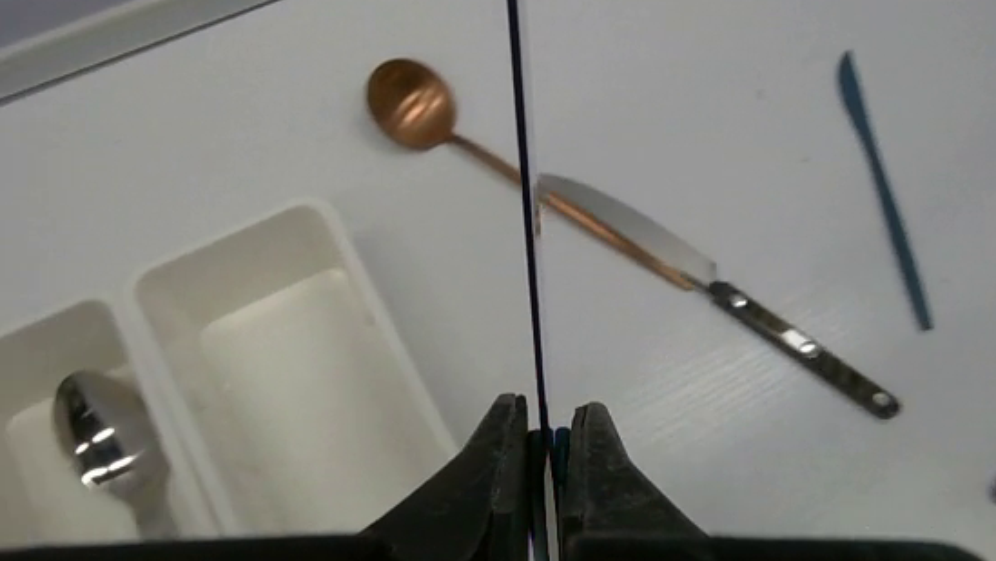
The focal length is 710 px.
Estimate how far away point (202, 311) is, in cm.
34.6
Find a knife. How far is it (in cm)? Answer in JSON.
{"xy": [597, 211], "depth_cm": 39.7}
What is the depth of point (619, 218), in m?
0.398
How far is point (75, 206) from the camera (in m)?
0.378
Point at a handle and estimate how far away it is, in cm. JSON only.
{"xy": [730, 298], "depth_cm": 38.6}
